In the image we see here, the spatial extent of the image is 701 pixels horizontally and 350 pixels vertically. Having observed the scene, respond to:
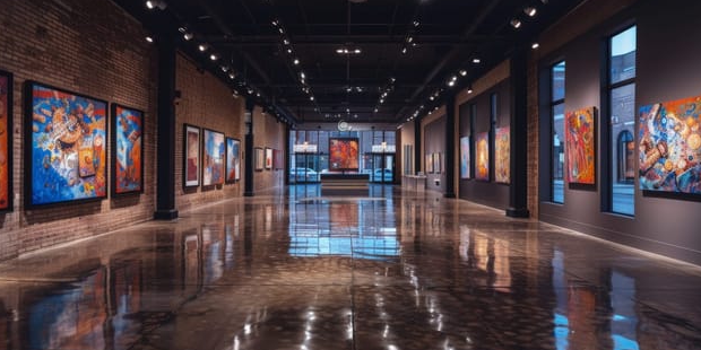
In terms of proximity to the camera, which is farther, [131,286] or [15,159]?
[15,159]

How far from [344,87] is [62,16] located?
38.2 ft

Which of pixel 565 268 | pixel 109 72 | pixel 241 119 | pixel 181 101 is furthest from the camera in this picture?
pixel 241 119

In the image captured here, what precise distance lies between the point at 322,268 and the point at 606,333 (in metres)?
3.30

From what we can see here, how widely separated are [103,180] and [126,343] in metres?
6.42

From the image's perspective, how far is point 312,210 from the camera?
13899 mm

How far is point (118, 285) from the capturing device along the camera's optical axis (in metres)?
4.97

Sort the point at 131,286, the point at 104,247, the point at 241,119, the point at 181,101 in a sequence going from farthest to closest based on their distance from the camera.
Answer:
1. the point at 241,119
2. the point at 181,101
3. the point at 104,247
4. the point at 131,286

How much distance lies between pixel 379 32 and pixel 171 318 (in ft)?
32.5

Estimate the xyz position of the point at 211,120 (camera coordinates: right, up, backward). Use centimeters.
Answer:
(-483, 192, -1544)

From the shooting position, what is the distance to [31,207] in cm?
674

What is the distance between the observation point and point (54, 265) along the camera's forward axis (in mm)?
5943

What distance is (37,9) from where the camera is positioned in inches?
270

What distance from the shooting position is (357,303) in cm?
434

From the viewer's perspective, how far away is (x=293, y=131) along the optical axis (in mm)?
35543

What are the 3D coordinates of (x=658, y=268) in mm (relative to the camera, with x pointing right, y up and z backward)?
(4121, -1246, -5995)

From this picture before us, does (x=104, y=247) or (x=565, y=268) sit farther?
(x=104, y=247)

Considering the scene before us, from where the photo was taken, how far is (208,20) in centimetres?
1118

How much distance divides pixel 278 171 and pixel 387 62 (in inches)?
588

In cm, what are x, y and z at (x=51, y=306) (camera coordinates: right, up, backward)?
(-283, -124, -421)

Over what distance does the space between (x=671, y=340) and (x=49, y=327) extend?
4938 mm

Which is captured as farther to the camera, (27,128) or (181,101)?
(181,101)

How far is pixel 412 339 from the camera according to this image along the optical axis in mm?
3446
